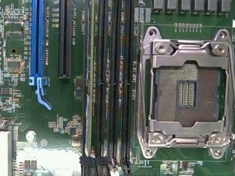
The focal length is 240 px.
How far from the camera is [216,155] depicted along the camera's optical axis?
0.21m

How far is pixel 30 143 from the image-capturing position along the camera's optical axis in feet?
0.60

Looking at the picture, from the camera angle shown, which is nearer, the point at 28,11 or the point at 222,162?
the point at 28,11

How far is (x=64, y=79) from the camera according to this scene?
186 mm

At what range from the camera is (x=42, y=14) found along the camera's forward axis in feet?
0.58

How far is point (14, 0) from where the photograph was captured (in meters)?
0.18

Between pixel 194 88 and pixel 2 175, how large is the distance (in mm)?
162

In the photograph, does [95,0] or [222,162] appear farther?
[222,162]

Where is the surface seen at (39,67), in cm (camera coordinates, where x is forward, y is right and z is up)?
(17.7, -5.8, 1.5)

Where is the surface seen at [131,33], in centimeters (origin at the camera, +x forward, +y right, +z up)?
(19.1, 1.0, 4.2)

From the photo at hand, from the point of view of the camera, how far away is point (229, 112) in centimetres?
20.4

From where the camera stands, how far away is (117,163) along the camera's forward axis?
19.1 cm

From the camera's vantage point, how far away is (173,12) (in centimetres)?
19.7

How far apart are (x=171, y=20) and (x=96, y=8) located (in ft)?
0.19

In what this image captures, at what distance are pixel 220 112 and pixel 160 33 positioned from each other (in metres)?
0.08

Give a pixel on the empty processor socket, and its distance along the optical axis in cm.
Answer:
(188, 100), 19.9 cm

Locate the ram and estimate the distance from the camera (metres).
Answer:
(91, 61), 0.183 metres
